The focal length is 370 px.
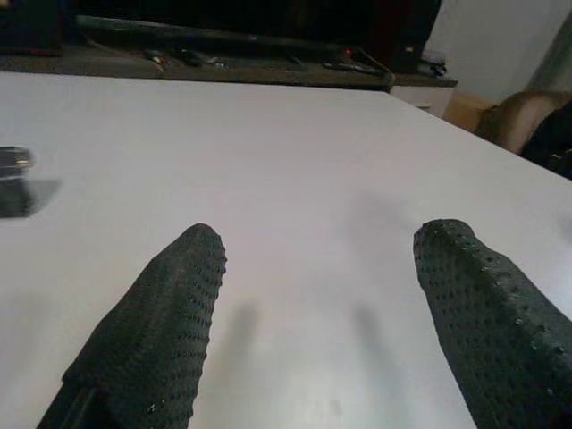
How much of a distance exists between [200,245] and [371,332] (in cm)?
14.1

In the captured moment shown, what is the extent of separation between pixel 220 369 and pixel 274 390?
1.02 inches

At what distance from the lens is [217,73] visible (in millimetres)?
1038

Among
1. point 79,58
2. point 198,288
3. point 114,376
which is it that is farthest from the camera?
point 79,58

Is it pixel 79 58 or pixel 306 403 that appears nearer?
pixel 306 403

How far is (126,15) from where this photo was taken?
95.8 centimetres

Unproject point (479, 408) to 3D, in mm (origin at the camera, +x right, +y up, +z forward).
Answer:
(37, -37, 69)

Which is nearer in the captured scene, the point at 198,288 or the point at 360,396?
the point at 198,288

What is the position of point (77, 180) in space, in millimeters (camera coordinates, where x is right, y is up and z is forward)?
(-153, 25, 264)

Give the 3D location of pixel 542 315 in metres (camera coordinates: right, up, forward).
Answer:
(0.044, -0.017, 0.061)

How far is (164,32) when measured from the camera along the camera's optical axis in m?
1.02

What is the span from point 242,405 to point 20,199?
178 millimetres

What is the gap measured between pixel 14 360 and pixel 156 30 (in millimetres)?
1071

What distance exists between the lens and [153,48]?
1.03 m

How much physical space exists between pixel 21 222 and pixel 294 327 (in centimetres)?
17.4

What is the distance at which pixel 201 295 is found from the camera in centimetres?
8.2

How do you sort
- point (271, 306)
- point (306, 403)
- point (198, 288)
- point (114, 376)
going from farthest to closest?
point (271, 306) > point (306, 403) > point (198, 288) > point (114, 376)

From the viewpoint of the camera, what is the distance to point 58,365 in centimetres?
15.1

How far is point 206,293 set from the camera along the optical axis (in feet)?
0.28

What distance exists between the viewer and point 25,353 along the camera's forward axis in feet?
0.50

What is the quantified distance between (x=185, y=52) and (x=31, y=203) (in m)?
0.95

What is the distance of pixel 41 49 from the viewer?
823 millimetres

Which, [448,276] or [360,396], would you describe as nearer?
[448,276]
